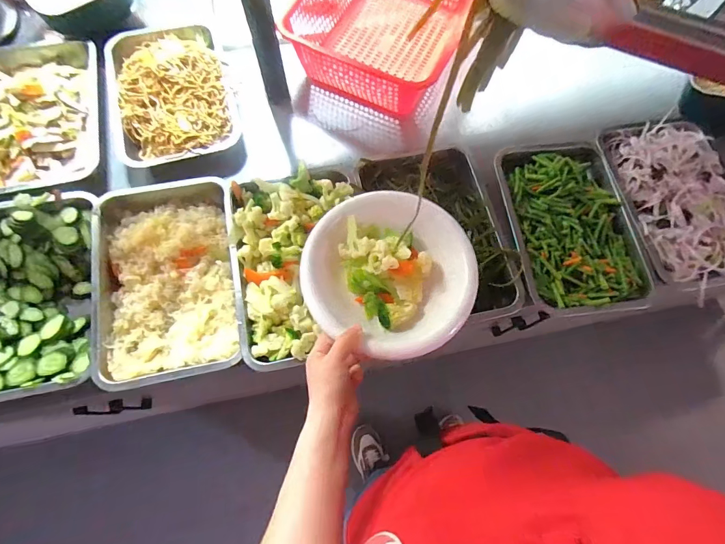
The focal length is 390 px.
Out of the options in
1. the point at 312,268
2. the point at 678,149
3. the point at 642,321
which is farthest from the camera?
the point at 642,321

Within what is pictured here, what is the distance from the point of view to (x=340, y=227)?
0.50 m

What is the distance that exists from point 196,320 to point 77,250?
0.22 m

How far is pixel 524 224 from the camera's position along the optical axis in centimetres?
61.3

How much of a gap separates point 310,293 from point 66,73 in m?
0.61

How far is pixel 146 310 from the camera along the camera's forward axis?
1.846 ft

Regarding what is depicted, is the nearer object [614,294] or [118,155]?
[614,294]

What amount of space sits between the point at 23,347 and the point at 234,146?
16.80 inches

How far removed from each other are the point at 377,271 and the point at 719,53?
0.34 metres

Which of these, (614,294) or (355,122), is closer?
(614,294)

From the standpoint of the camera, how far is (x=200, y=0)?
2.494 ft

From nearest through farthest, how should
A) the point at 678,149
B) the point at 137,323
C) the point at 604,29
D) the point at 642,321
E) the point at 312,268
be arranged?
the point at 604,29 < the point at 312,268 < the point at 137,323 < the point at 678,149 < the point at 642,321

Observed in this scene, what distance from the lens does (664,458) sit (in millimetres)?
1273

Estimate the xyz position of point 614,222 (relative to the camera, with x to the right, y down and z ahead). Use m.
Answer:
(0.402, -0.079, 0.620)

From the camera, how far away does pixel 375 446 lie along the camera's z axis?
1149mm

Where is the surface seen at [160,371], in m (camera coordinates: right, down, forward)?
(-0.281, 0.139, 0.540)

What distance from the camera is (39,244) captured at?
57.6 cm

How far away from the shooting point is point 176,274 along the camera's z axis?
575 mm

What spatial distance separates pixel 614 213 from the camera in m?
0.62

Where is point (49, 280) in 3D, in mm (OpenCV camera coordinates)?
(-464, 12, 575)

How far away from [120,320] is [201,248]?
0.486ft

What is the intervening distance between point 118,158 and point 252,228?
0.27 meters

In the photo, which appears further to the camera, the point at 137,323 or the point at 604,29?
the point at 137,323
